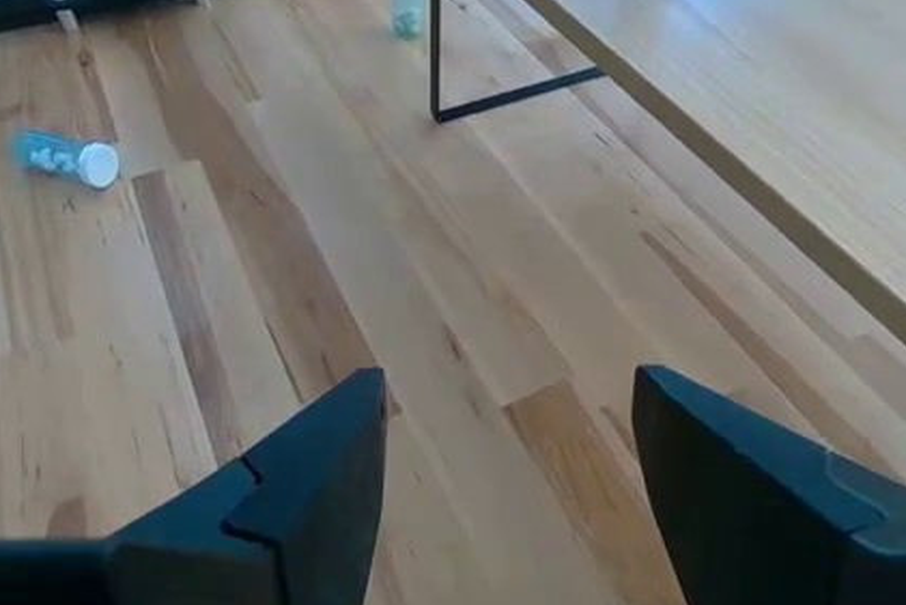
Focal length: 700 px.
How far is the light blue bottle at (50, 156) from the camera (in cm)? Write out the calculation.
Physical size: about 7.0 cm
Endpoints: (14, 150), (118, 168)
Size in pixels = sqrt((118 - 14)^2 + (168 - 150)^2) = 106 px
Depth = focal length * physical size / size in pixels = 700 * 7.0 / 106 = 46.2 cm
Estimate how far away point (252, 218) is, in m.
0.424
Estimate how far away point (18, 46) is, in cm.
53.8
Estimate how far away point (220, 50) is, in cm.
54.4
